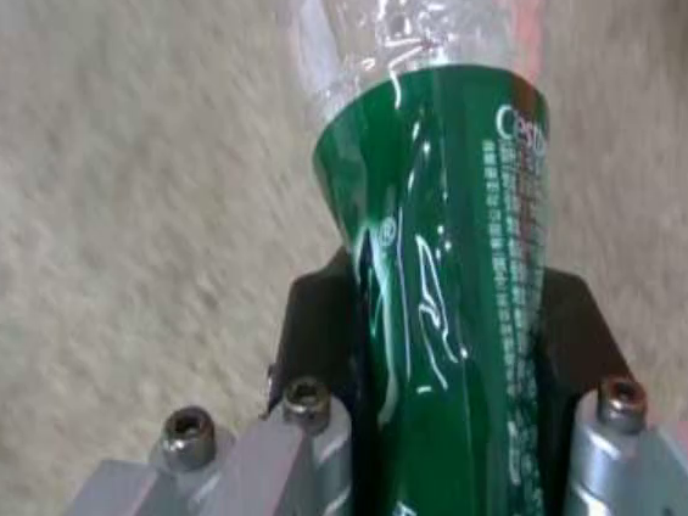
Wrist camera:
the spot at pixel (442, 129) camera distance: 10cm
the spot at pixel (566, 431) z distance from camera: 10cm
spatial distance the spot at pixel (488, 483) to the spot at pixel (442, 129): 4cm
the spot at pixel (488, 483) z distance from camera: 9cm
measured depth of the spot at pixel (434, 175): 10cm
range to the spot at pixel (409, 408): 10cm
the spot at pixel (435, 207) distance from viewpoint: 10cm
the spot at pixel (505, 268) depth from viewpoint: 10cm
